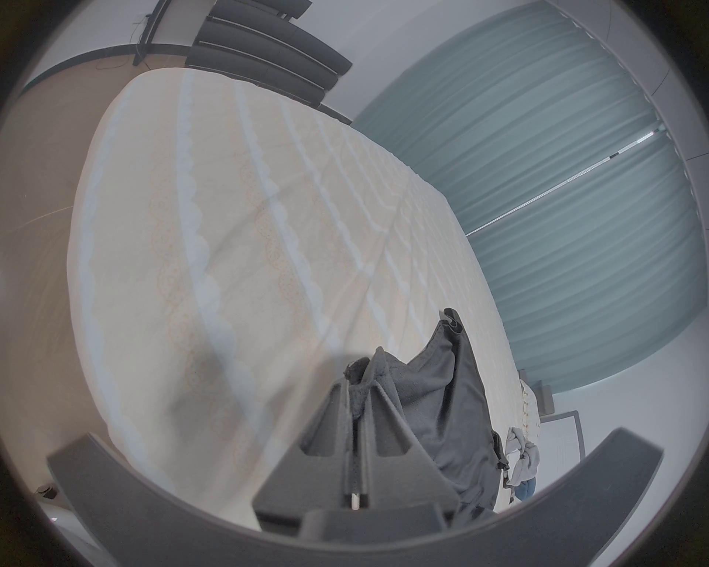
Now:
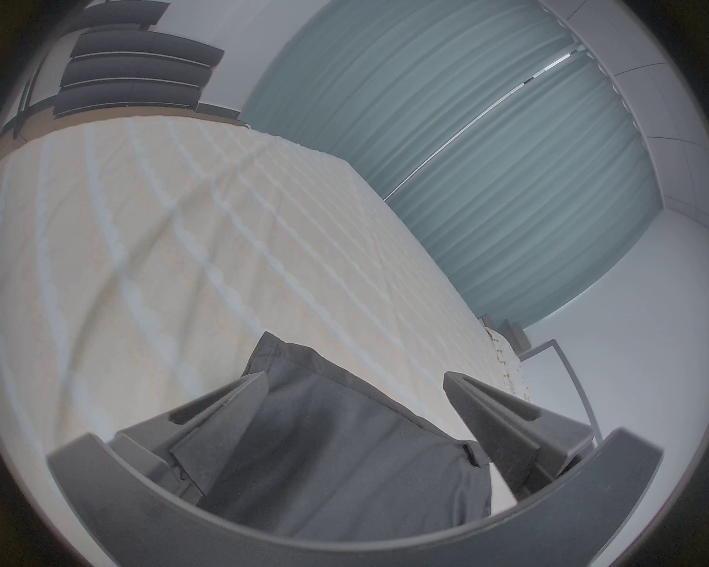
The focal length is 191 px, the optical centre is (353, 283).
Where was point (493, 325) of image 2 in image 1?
[527, 381]
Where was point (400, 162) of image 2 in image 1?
[487, 208]
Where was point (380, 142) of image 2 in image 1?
[473, 185]
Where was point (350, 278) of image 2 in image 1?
[457, 291]
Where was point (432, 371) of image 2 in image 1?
[487, 374]
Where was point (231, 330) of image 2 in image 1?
[422, 294]
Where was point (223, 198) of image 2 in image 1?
[405, 215]
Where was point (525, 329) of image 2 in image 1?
[554, 395]
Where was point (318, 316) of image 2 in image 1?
[447, 306]
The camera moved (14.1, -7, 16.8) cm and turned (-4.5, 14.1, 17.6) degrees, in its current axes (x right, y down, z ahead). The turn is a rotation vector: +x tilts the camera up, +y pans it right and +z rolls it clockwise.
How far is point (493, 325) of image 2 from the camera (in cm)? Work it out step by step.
In image 1: (527, 381)
Lens distortion: too large to triangulate
Depth ≈ 146.0 cm
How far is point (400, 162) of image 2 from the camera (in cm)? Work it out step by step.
In image 1: (487, 208)
Lens distortion: too large to triangulate
Depth ≈ 117.5 cm
